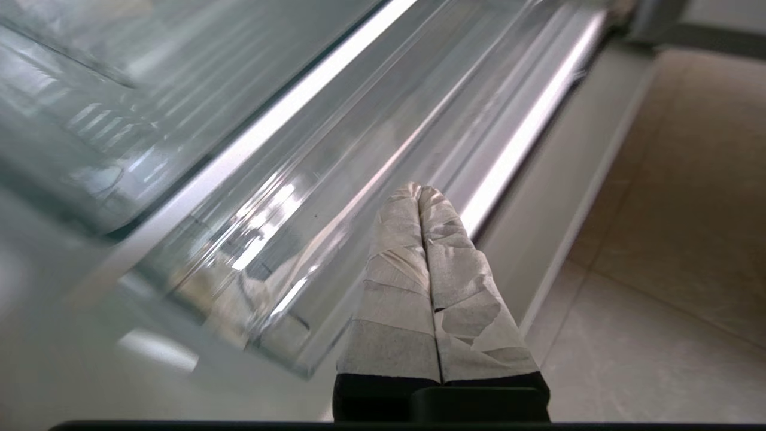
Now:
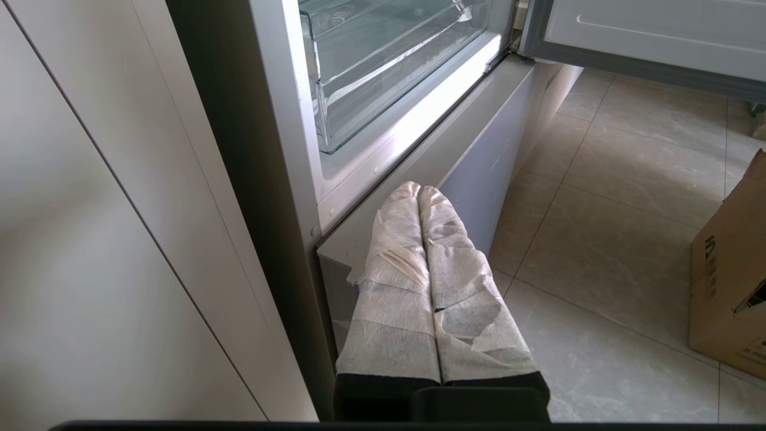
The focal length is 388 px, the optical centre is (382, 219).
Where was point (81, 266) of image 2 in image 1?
out of view
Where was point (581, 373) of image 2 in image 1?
[676, 395]
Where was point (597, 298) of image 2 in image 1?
[699, 294]
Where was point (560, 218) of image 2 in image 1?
[650, 184]
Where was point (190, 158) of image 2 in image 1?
out of view
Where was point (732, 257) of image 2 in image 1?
out of view
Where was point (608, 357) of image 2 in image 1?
[714, 374]
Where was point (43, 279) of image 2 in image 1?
out of view
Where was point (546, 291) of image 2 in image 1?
[630, 286]
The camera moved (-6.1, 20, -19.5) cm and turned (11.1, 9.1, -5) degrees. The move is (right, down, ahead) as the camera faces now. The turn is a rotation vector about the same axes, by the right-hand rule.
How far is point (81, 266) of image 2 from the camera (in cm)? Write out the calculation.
In image 1: out of view, so can't triangulate
Depth by eye ≈ 21.4 cm
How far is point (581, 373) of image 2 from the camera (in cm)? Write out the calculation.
In image 1: (676, 395)
Lens distortion: small
Without the rotation = (676, 395) rotated by (-11.1, -9.1, 5) degrees = (596, 495)
Disparity in y = 495 - 373 = 122 px
Pixels from centre = 495 - 219 = 276 px
Depth = (focal length * move down - pixels from centre * move ahead) / disparity = (388 * 20 - 276 * (-19.5)) / 122 = (7760 - (-5382)) / 122 = 13142 / 122 = 107.7 cm
